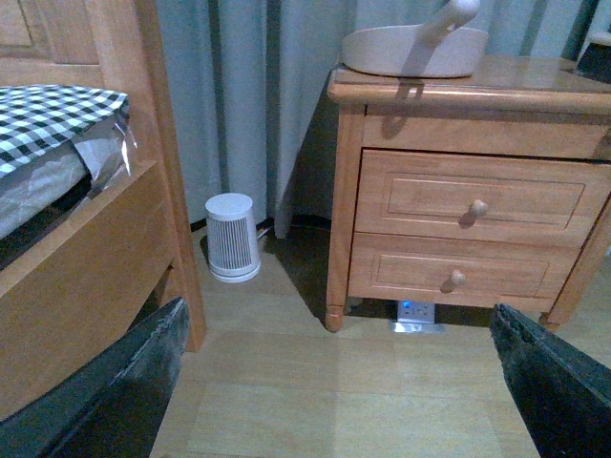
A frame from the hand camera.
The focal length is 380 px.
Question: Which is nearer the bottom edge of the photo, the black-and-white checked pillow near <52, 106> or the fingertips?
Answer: the fingertips

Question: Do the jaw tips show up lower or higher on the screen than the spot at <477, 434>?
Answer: higher

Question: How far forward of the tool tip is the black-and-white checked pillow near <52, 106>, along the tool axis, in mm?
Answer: 331 millimetres

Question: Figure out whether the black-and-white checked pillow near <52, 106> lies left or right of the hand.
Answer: left

